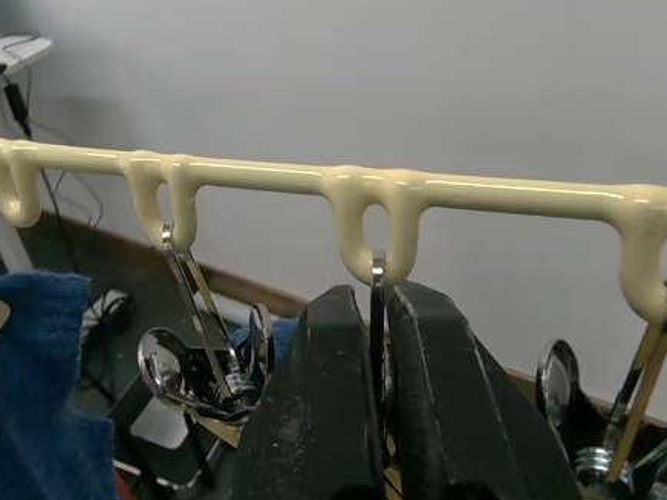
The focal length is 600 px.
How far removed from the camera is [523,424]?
66 millimetres

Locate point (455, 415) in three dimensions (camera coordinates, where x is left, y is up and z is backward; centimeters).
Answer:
(-1.3, -1.8, -6.5)

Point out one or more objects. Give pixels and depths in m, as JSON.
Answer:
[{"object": "metal clip", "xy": [375, 283], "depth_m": 0.101}]

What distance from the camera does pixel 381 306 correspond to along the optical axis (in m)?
0.096

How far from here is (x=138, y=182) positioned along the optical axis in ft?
0.386

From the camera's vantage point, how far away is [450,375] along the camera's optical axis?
0.233 ft

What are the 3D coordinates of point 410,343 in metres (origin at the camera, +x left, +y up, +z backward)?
(-0.010, -0.012, -0.079)

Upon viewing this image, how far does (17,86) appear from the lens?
0.951 m

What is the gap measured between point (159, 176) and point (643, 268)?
3.58 inches

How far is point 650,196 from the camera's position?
0.089m

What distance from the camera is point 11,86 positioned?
0.943 metres

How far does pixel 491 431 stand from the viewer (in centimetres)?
6.4

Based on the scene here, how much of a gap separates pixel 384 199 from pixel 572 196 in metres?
0.029
